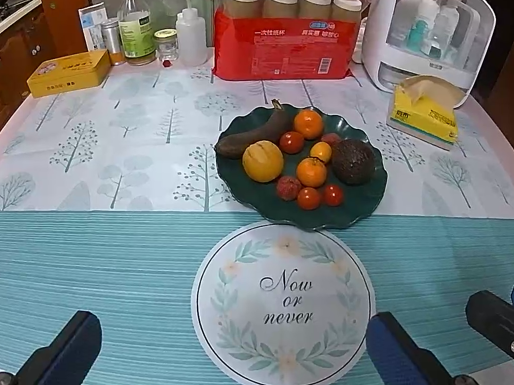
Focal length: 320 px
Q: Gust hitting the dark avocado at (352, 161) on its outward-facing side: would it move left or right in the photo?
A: left
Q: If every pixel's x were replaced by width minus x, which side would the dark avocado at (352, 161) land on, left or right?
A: left
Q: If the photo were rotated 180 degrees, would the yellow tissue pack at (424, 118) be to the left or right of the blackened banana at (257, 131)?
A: left
